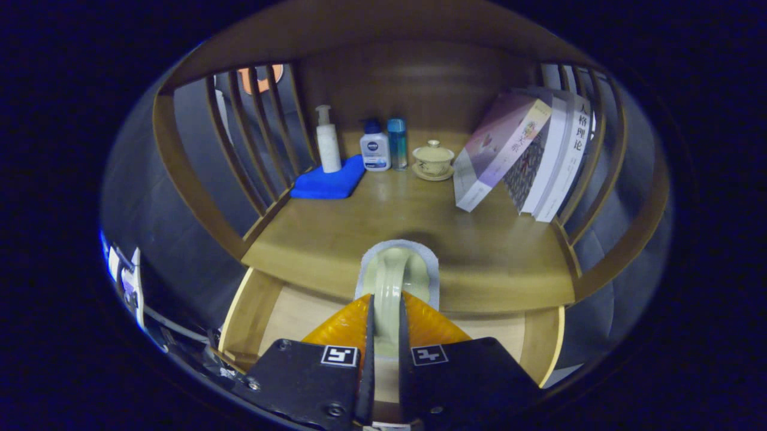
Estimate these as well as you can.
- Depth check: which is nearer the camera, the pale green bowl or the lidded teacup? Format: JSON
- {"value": "pale green bowl"}
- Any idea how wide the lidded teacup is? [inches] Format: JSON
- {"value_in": 2.8}
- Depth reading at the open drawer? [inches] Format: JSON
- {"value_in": 11.7}
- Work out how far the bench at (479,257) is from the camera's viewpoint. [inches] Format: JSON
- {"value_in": 9.1}
